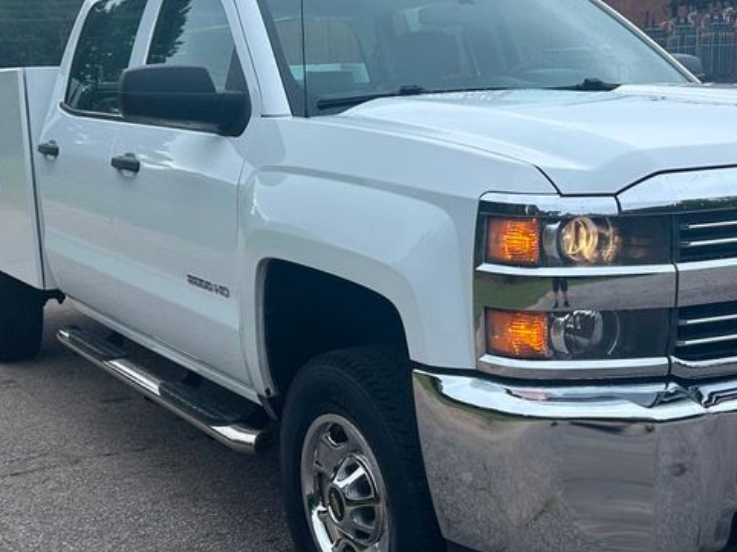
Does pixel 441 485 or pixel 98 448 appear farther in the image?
pixel 98 448

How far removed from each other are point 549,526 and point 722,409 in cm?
48

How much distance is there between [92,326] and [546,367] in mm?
4745

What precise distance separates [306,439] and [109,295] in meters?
1.95

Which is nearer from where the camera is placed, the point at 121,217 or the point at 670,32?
the point at 121,217

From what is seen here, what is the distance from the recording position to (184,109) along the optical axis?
13.3 feet

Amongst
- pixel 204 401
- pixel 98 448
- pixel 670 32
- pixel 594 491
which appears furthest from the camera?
pixel 670 32

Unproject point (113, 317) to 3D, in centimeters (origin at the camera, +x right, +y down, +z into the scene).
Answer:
(-108, 18, 554)

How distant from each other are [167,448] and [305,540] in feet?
6.47

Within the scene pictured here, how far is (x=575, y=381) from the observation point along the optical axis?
292 cm

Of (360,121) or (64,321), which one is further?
(64,321)

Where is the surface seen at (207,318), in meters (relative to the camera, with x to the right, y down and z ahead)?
(-0.55, 0.15, 4.45)

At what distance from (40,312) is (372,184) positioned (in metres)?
4.31

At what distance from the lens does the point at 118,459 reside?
5579 millimetres

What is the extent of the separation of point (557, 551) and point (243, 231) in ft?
5.15

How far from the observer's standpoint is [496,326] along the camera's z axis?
9.76 feet

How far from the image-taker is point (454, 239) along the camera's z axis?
306 centimetres

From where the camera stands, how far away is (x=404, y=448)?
10.7ft

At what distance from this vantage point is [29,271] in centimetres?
644

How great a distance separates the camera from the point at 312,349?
413 centimetres

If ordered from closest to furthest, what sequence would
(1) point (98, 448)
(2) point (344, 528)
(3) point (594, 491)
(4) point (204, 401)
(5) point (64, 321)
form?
1. (3) point (594, 491)
2. (2) point (344, 528)
3. (4) point (204, 401)
4. (1) point (98, 448)
5. (5) point (64, 321)

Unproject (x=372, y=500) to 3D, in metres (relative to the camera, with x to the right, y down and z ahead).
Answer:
(0.01, 0.62, 3.54)

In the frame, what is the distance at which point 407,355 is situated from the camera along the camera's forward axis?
348 cm
